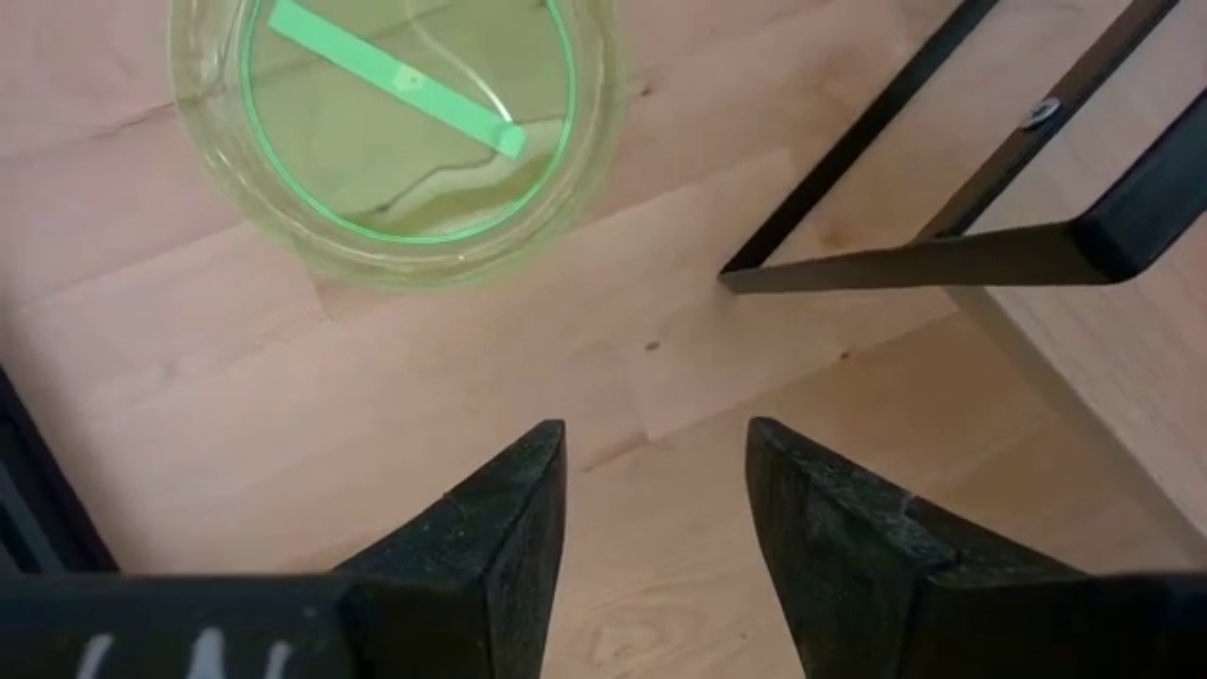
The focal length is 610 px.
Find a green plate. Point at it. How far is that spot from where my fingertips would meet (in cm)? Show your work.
Where the fingertips would meet: pixel (665, 452), depth ≈ 11.0 cm
Green plate: pixel (398, 114), depth ≈ 23.0 cm
Forward = object depth − fingertip depth = 23.0 − 11.0 = 12.0 cm
Right of the fingertips ≈ -9.0 cm
Down from the fingertips ≈ -10.7 cm
Distance = √(forward² + right² + down²) = √(12.0² + (-9.0)² + (-10.7)²) = 18.4 cm
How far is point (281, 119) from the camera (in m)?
0.225
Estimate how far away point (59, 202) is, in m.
0.218
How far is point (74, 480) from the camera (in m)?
0.230
